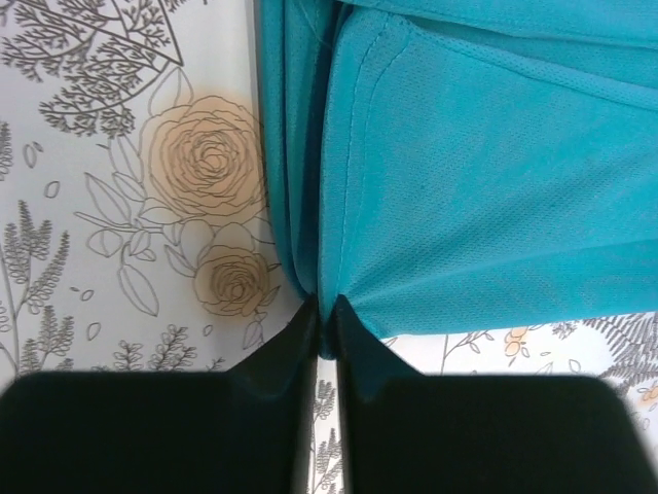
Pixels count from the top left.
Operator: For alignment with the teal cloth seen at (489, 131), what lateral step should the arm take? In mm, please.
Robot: 59 millimetres right.
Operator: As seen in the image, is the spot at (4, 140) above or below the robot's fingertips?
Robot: Above.
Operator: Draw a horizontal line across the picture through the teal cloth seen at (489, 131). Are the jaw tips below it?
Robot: Yes.
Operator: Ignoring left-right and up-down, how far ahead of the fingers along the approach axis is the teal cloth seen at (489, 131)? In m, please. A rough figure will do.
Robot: 0.05 metres.
